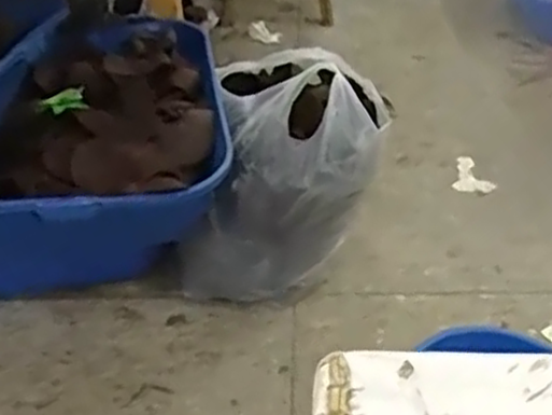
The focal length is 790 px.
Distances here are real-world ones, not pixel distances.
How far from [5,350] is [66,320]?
0.371 ft

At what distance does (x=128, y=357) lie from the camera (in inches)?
54.27

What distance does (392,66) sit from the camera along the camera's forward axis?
2.13m

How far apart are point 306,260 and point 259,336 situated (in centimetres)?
16.4

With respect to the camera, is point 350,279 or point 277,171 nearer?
point 277,171

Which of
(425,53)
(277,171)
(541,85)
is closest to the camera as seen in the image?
(277,171)

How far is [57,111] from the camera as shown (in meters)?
1.37

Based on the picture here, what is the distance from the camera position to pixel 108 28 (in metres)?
1.65

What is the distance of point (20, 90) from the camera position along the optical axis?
4.627 ft

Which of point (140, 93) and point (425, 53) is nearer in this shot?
point (140, 93)

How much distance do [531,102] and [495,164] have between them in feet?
0.80

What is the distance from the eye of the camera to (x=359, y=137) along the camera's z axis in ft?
4.21

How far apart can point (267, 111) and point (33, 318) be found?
1.889 ft

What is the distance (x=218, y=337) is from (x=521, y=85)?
106.1 centimetres

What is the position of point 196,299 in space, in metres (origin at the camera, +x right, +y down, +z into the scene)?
(-0.149, 0.174, 1.505)

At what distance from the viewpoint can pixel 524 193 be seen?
5.408ft

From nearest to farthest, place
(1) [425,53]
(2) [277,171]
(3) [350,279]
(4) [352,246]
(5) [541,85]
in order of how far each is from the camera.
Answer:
(2) [277,171] → (3) [350,279] → (4) [352,246] → (5) [541,85] → (1) [425,53]

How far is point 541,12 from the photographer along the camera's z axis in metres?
2.07

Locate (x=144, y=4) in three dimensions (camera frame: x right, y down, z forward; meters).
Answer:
(-0.270, -0.421, 1.687)

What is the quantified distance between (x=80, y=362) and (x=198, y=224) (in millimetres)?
317

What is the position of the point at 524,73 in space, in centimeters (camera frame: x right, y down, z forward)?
(64.0, -34.4, 198.7)

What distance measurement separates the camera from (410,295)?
1407 mm

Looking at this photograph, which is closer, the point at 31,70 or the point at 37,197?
the point at 37,197
